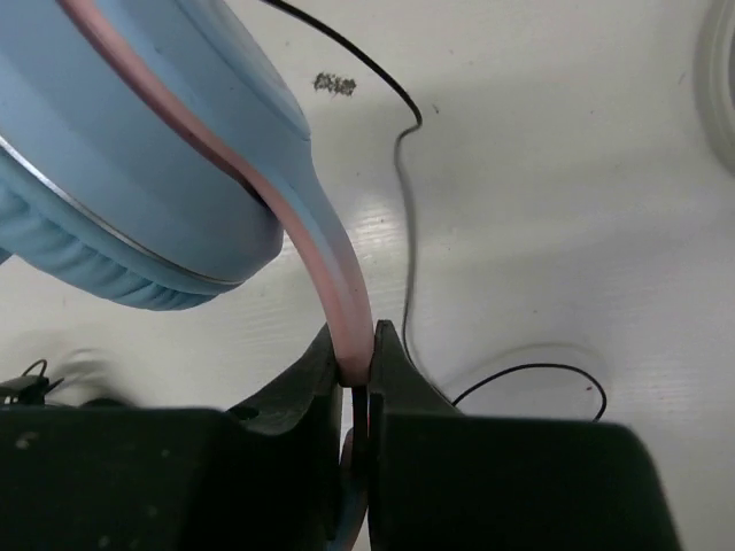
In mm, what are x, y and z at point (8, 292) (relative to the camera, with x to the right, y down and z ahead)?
(-306, 17, 370)

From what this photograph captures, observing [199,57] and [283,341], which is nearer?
[199,57]

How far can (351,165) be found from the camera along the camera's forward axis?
11.75 inches

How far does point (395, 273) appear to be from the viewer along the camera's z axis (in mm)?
302

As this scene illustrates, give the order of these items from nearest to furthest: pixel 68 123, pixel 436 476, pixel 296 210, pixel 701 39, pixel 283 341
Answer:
pixel 436 476, pixel 68 123, pixel 296 210, pixel 701 39, pixel 283 341

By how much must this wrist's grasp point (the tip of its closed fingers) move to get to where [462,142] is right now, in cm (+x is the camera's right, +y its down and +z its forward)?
(5.9, -10.0, 13.3)

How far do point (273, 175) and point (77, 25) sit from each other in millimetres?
39

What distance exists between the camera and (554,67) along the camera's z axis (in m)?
0.266

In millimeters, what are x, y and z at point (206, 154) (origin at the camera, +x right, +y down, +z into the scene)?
(-33, -23, 86)

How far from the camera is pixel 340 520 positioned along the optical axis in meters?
0.106

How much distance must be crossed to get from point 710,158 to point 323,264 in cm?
26.1

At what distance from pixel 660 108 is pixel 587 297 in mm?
117

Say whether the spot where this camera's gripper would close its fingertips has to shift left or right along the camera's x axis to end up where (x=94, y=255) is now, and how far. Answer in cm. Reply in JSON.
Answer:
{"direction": "left", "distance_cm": 4.8}

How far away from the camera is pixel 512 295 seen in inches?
11.34

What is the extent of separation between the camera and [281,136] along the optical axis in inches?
3.88

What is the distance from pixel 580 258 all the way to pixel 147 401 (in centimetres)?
33.7

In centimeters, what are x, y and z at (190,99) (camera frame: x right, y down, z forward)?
(-3.3, -3.1, 8.0)

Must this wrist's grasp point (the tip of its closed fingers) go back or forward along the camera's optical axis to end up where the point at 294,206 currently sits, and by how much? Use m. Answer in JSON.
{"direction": "back", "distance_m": 0.052}

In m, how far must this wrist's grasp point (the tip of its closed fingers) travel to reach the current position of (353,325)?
0.040

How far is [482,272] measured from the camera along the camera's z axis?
0.290 metres

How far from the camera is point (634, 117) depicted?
26.0cm

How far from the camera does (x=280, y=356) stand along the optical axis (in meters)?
0.327

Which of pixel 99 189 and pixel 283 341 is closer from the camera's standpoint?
pixel 99 189

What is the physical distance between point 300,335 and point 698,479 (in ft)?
0.897

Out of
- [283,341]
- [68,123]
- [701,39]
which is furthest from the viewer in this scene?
[283,341]

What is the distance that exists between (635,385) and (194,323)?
12.07 inches

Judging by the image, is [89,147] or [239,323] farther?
[239,323]
